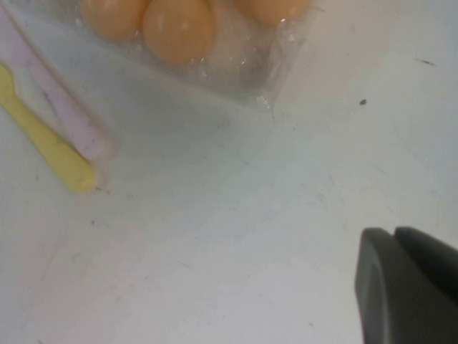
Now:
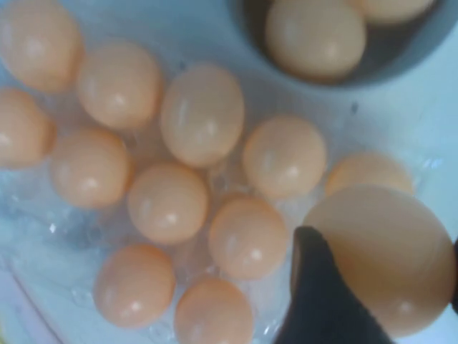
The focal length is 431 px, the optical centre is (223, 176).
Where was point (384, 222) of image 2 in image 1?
out of view
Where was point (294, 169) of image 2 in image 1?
out of view
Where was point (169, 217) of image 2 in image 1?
out of view
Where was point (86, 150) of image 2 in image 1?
out of view
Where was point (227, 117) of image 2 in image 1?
out of view
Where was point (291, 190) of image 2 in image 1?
out of view
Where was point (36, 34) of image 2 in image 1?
out of view
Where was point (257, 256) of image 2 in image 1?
out of view
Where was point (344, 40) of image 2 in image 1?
out of view
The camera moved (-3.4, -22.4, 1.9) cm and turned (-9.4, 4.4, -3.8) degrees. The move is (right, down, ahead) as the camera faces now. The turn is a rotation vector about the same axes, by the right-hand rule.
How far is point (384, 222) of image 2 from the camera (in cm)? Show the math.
Match in image 1: out of view, so can't triangulate
Depth by eye ~ 11.9 cm
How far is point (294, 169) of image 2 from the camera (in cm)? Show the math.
Match in image 1: out of view, so can't triangulate
Depth by eye ~ 21.2 cm
